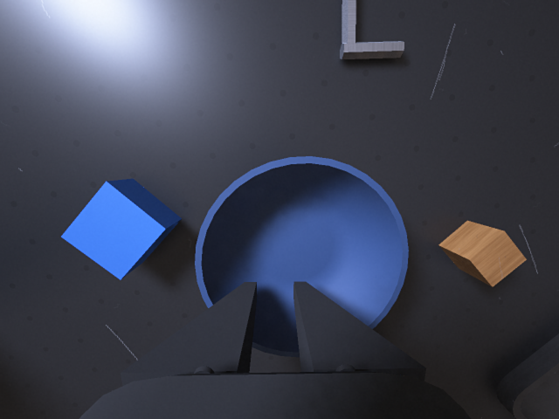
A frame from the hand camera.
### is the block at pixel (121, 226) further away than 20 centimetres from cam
no

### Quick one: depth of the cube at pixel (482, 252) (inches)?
around 4.7 inches

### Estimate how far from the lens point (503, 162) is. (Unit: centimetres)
around 13.3 centimetres

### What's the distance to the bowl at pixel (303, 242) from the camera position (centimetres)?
around 13.3 centimetres

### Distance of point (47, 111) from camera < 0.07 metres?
no

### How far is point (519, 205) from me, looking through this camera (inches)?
around 5.5 inches

